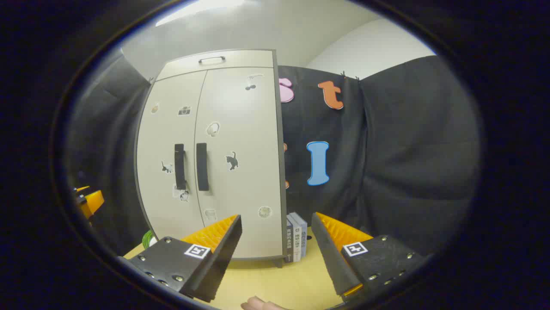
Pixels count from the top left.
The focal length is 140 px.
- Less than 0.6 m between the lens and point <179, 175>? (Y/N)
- Y
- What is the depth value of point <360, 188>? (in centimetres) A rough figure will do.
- Looks like 90 cm.
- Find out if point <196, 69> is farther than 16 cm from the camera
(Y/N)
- Y
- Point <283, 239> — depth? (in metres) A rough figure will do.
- Its depth is about 0.43 m.
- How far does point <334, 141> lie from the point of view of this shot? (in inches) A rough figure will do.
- Close to 36 in.
